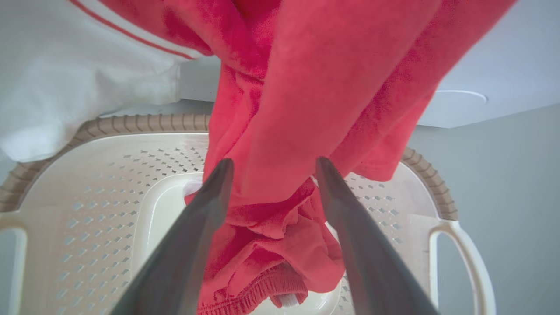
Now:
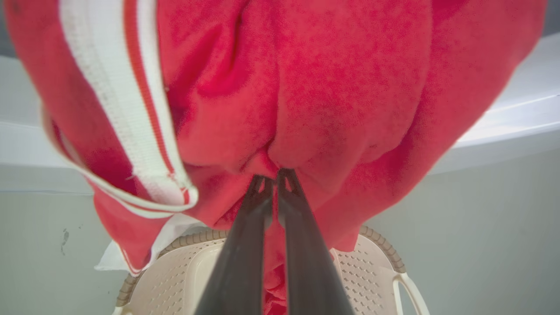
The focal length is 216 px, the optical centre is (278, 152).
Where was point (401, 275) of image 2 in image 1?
[451, 224]
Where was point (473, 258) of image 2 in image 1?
[492, 230]
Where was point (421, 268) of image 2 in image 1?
hidden
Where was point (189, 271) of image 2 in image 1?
[147, 202]
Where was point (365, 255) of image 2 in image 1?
[388, 201]
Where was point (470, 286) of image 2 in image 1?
[485, 261]
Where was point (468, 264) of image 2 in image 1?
[486, 236]
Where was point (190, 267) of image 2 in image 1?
[148, 198]
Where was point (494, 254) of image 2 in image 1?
[514, 229]
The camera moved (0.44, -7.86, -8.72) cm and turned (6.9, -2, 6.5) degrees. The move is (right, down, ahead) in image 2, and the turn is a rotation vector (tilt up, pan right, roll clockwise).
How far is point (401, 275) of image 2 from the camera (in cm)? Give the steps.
Match in image 1: (451, 224)
Lens distortion: small
With the camera's turn undone = (451, 224) rotated by (-6.9, 2, -6.5) degrees = (481, 234)
Disparity in x = 481 - 401 = 80 px
Pixels from centre = 481 - 278 = 203 px
Depth = (focal length * move right - pixels from centre * move ahead) / disparity = (216 * 0.44 - 203 * (-8.72)) / 80 = (95.04 - (-1770.16)) / 80 = 1865.2 / 80 = 23.3 cm
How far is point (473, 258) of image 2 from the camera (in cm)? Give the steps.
Match in image 1: (492, 230)
Lens distortion: too large to triangulate
Depth by eye ~ 40.0 cm
